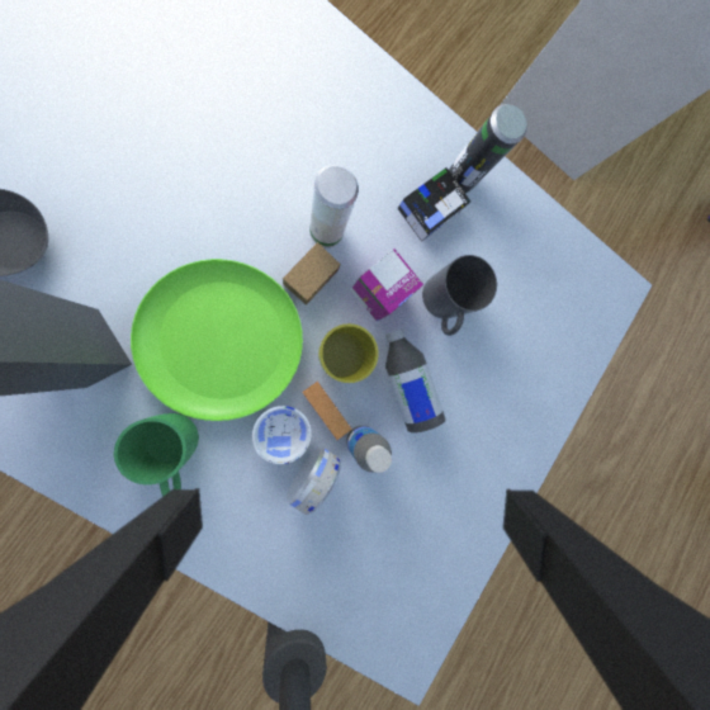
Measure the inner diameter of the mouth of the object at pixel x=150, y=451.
approximately 72 mm
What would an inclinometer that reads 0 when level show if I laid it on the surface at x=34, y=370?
approximately 90°
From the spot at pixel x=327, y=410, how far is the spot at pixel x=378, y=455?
approximately 109 mm
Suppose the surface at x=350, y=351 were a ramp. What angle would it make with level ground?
approximately 0°
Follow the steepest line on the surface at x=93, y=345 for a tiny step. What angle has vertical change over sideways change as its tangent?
approximately 90°
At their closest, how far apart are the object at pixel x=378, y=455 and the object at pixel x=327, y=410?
approximately 6 mm
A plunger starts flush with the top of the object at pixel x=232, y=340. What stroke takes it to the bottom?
approximately 20 mm
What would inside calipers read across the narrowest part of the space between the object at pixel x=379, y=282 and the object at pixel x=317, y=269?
approximately 34 mm
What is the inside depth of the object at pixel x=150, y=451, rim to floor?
approximately 66 mm
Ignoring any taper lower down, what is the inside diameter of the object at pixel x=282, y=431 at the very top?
approximately 75 mm
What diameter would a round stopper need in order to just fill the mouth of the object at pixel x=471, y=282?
approximately 78 mm
